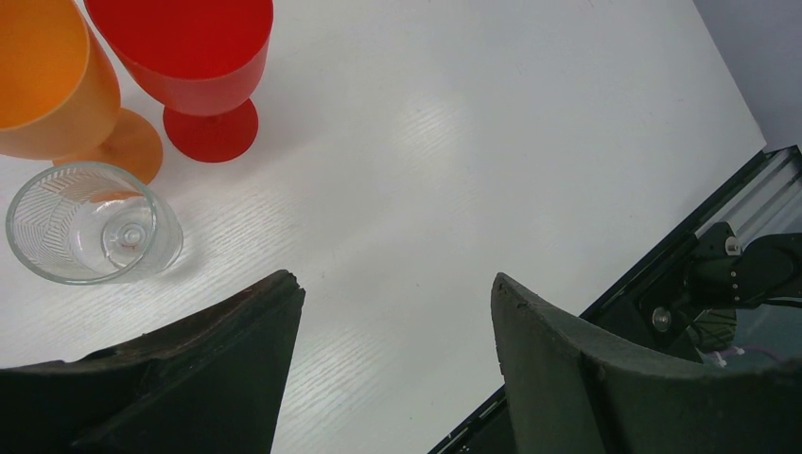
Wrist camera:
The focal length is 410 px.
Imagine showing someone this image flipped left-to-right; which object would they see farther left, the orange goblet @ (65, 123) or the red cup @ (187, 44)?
the red cup
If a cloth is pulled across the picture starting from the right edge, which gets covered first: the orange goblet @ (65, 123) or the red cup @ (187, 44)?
the red cup
